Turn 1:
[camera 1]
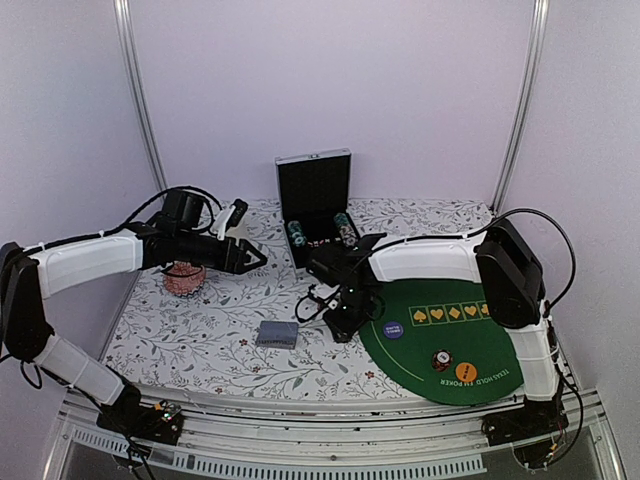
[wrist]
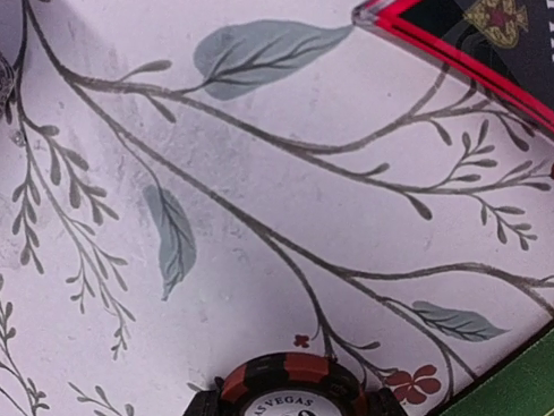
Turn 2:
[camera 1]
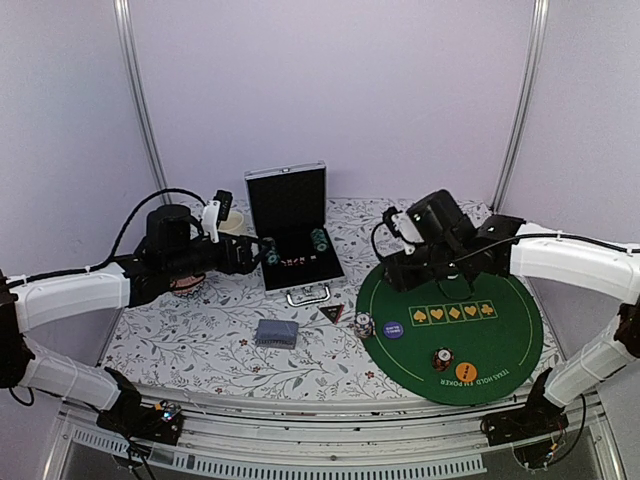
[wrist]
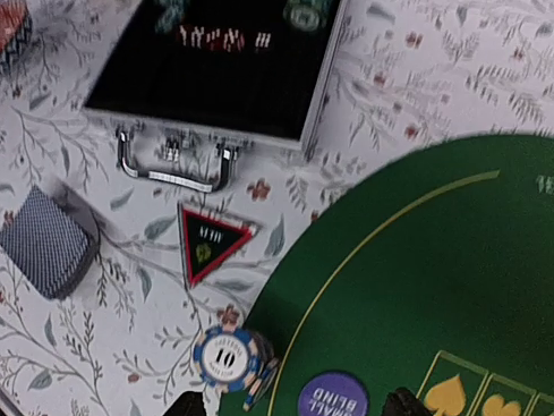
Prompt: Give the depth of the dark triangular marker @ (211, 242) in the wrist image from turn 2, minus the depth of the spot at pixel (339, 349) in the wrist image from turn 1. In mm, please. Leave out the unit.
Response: 206

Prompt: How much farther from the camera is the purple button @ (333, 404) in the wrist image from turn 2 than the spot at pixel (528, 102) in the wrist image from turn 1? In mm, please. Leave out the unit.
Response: 175

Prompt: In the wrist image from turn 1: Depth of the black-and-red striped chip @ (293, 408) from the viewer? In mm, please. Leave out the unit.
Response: 87

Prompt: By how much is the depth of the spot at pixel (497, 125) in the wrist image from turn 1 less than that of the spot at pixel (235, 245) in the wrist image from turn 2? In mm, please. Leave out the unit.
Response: 220

